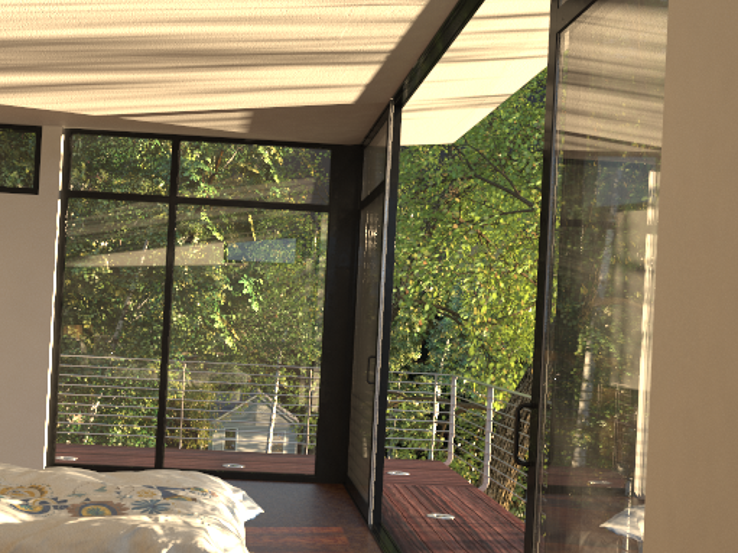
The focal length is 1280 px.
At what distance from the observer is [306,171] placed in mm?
9371

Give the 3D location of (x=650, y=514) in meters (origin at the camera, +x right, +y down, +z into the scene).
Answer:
(0.51, 0.44, 2.34)

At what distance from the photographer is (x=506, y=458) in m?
12.3

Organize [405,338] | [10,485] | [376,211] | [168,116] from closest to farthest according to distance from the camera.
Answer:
[10,485] < [168,116] < [376,211] < [405,338]

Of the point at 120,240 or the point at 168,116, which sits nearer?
the point at 168,116

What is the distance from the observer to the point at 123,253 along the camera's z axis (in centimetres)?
922

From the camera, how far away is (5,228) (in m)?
9.03

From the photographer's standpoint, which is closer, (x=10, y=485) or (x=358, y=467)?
(x=10, y=485)

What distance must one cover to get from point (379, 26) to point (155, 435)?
4658 mm

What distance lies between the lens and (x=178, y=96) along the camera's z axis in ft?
21.5

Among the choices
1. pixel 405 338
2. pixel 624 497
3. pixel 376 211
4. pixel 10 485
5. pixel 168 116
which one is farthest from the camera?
pixel 405 338

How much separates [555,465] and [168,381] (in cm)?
634

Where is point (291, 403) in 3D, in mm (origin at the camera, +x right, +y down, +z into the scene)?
(-573, 929, 9303)

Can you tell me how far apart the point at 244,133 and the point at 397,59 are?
2.31 meters

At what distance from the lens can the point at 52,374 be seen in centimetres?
914

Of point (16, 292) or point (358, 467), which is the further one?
point (16, 292)

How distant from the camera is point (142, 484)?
4468 mm

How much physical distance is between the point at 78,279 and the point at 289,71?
3.58 metres

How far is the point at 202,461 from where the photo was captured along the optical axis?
30.3 feet

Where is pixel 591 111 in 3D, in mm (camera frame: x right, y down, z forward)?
(524, -388, 3038)

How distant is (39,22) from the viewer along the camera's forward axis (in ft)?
15.4

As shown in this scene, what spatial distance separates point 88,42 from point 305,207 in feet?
14.1

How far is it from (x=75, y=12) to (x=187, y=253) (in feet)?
15.5
